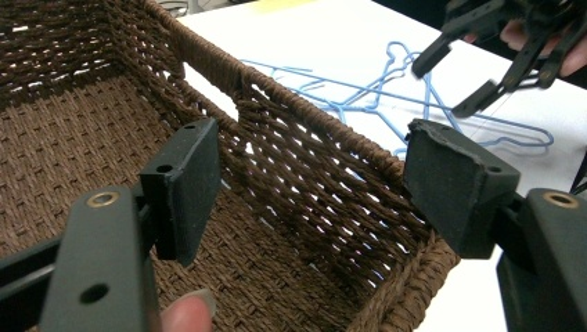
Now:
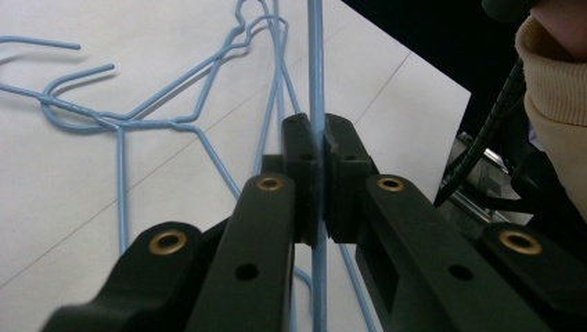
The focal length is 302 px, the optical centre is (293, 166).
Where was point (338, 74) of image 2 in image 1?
[471, 87]
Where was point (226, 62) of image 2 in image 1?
[388, 82]
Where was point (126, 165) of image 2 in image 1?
hidden
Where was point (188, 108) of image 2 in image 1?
[371, 102]
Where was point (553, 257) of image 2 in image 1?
on the gripper
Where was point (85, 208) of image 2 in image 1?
hidden
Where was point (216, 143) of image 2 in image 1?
[393, 120]
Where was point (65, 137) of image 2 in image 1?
hidden
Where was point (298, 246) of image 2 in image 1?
hidden
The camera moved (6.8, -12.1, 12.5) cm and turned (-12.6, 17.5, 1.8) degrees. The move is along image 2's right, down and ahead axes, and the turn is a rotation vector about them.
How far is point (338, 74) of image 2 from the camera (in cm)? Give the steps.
In image 1: (471, 87)
Lens distortion: small
Corrected for the turn = (471, 87) rotated by (12.6, -17.5, -1.8) degrees = (368, 21)
Shift in y = 21 − 74 = -53 px
Pixels from centre = 21 − 166 = -145 px
Depth = (focal length × move down − pixels from centre × move ahead) / shift = (302 × (-12.1) − (-145) × 12.5) / (-53) = (-3654.2 − (-1812.5)) / (-53) = -1841.7 / (-53) = 34.7 cm
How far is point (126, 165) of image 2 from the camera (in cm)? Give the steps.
In image 1: hidden, so can't triangulate
Depth ≈ 20.6 cm
